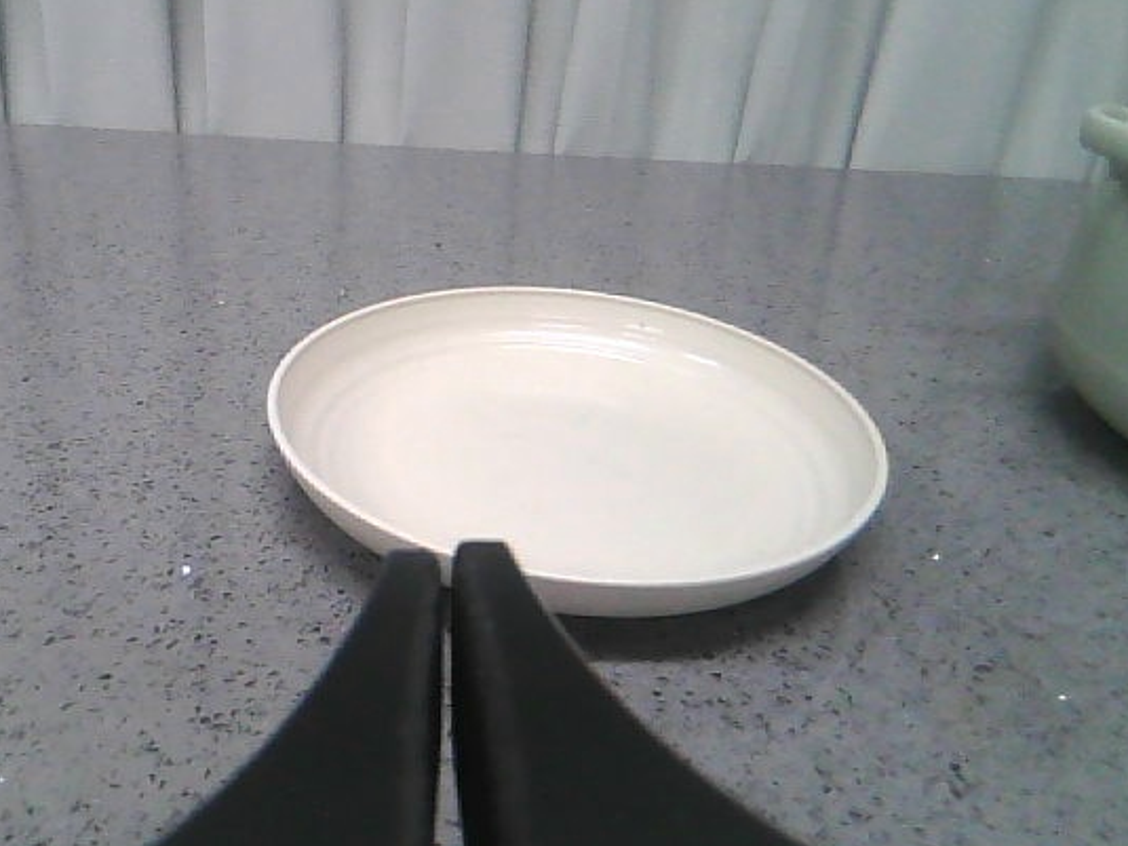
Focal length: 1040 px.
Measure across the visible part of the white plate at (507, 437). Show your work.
Physical size ~ 18.3 cm
Opposite edges: (271, 390), (872, 510)
Apparent size = sqrt((872 - 271)**2 + (510 - 390)**2) = 613 px
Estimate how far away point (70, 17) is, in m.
0.73
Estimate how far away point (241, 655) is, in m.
0.27
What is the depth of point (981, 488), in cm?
36.1
